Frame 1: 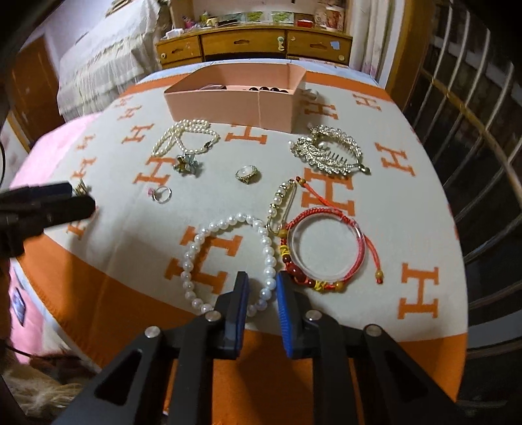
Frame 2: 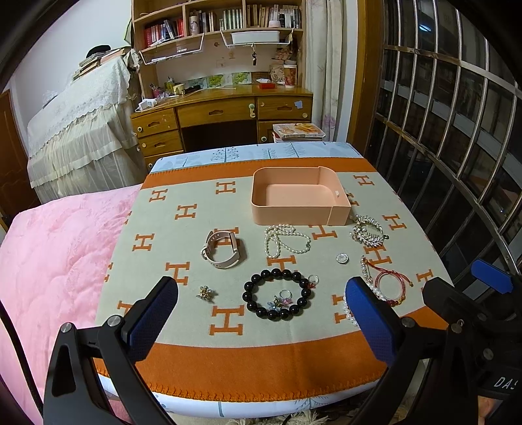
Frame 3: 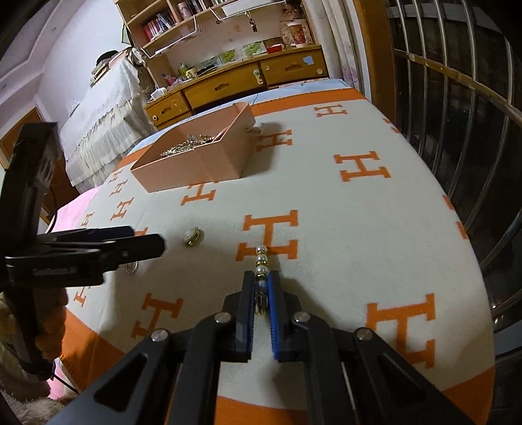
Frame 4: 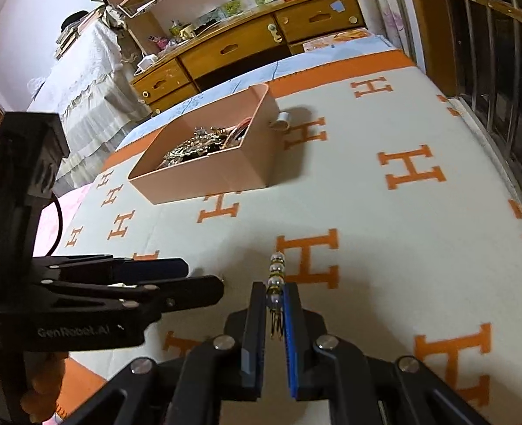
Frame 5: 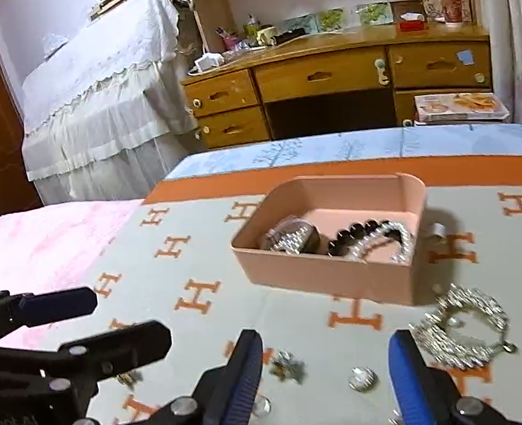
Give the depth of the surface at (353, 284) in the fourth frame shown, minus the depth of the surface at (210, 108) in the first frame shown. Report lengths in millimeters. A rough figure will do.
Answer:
-55 millimetres
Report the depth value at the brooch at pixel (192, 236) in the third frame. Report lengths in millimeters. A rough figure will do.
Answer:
174 millimetres
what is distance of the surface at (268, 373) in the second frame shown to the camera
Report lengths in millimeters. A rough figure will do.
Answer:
196 millimetres
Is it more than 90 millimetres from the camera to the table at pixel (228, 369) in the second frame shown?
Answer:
yes
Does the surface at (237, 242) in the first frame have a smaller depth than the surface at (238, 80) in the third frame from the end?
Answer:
yes
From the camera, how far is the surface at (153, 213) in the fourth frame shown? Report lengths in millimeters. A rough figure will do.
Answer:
306 millimetres
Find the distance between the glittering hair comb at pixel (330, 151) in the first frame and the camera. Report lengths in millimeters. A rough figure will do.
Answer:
173 millimetres
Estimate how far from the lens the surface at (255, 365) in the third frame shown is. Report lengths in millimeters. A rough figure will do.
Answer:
93 millimetres
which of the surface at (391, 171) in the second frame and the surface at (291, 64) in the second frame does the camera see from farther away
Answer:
the surface at (291, 64) in the second frame
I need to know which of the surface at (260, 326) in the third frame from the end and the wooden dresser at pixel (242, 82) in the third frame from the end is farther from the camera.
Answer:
the wooden dresser at pixel (242, 82) in the third frame from the end
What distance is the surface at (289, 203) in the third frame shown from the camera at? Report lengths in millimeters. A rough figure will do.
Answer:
170 millimetres
